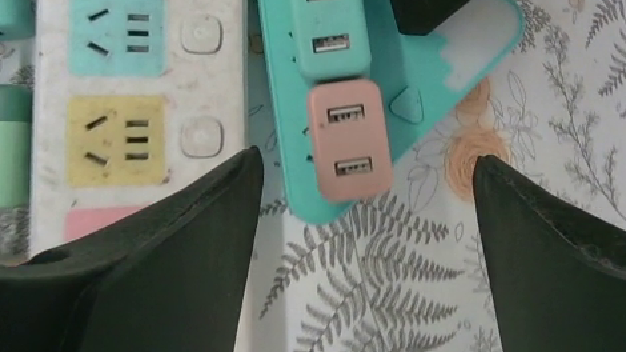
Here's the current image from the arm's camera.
Teleop check — nudging the hand 10 centimetres forward, would it still be short of the white power strip near (145,35)? Answer yes or no. Answer: no
Are you pointing at the white power strip near (145,35) closely enough that the miss is under 5 centimetres? Answer yes or no. Answer: no
